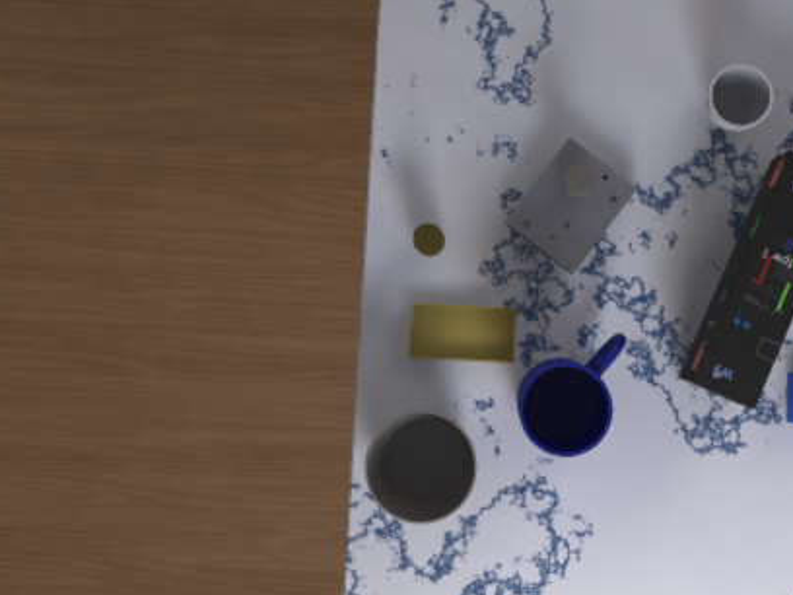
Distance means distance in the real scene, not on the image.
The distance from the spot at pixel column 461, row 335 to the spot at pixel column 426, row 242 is 9 centimetres.
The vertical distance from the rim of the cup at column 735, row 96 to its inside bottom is 5 centimetres.
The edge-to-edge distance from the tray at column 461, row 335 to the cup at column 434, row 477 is 4 centimetres.
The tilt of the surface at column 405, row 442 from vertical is 89 deg.
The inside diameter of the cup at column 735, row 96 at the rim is 4 centimetres.
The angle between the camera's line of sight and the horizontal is 86 deg.
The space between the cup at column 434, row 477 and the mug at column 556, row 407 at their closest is 4 centimetres.
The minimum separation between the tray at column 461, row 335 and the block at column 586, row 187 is 5 centimetres.
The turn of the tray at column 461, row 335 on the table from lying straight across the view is 3 deg.
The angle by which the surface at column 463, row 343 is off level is 0 deg.
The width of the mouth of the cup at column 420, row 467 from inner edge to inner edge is 8 centimetres.
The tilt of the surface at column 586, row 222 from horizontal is 0 deg.
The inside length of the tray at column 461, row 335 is 8 centimetres.
